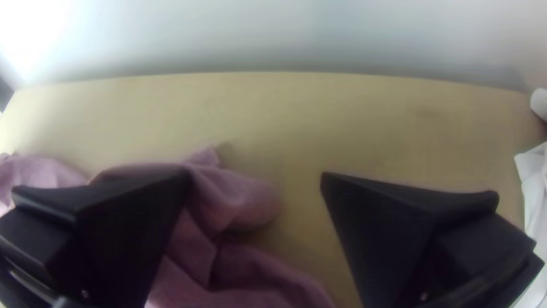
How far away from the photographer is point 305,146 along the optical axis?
0.159m

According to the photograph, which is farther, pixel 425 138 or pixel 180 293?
pixel 425 138

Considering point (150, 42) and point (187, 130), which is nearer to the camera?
point (187, 130)

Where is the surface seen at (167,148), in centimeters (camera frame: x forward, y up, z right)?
(17.3, 0.2, -8.3)

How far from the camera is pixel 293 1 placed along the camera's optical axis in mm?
231

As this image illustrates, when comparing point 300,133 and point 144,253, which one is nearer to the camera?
point 144,253

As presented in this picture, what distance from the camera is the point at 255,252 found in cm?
12.3

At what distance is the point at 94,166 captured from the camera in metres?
0.174

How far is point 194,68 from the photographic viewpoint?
35.3cm

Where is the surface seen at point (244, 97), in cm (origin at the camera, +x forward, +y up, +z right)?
(18.6, 4.6, -2.4)

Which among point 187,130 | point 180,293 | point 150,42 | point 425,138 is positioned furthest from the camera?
point 150,42

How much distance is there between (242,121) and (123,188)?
0.122 m

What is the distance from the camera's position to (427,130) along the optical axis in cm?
14.9

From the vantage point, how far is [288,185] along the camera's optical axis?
148 mm

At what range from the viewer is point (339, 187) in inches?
3.72

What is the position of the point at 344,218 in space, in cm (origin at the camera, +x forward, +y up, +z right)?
(9.3, -2.7, 2.9)

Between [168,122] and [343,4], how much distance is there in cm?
22.8

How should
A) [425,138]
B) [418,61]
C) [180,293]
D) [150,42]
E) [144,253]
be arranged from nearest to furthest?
[144,253] → [180,293] → [425,138] → [418,61] → [150,42]

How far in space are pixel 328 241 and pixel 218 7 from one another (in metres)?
0.283

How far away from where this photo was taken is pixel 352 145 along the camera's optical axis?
154 millimetres

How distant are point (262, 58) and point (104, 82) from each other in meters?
0.223

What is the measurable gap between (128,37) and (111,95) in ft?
0.551

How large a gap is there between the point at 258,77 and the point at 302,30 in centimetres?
12.5
